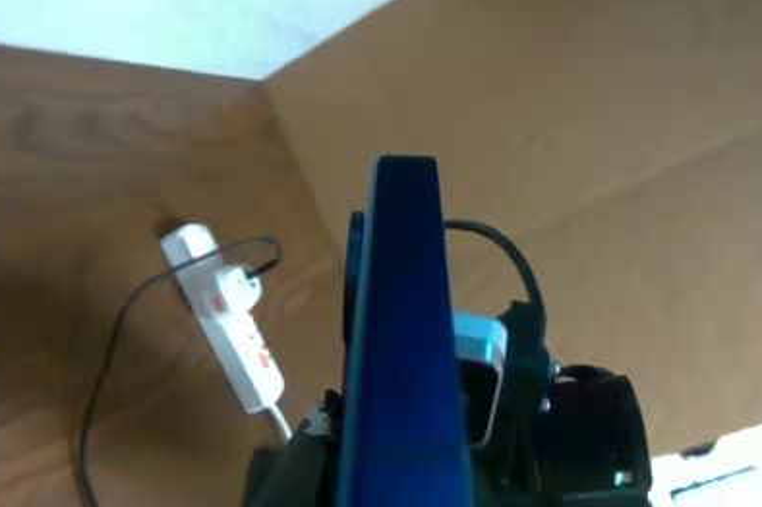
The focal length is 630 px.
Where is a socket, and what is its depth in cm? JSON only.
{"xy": [233, 333], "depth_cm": 64.9}
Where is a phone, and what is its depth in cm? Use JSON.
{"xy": [407, 355], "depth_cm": 7.3}
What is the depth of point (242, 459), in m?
0.62
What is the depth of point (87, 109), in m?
0.64
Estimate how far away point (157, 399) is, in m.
0.55
